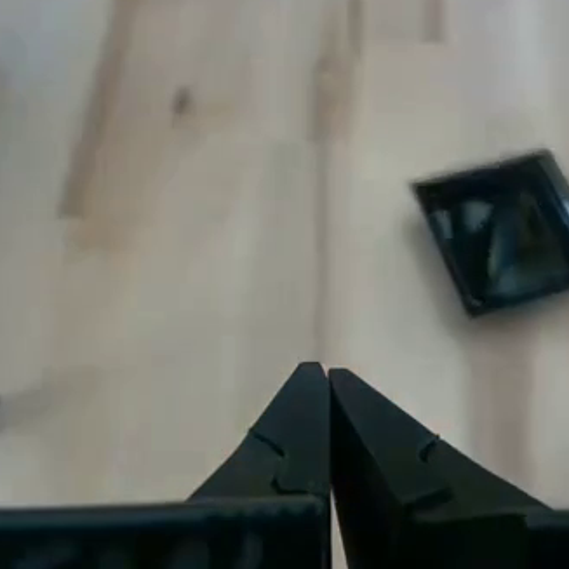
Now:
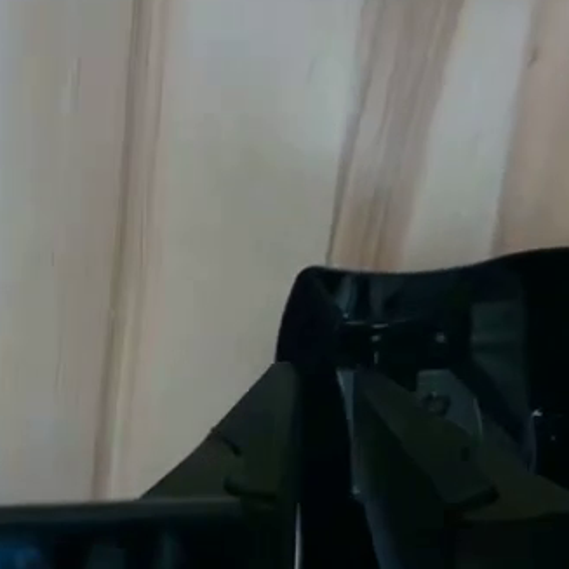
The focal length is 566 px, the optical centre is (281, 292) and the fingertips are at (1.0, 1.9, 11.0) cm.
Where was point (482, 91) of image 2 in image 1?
[560, 416]
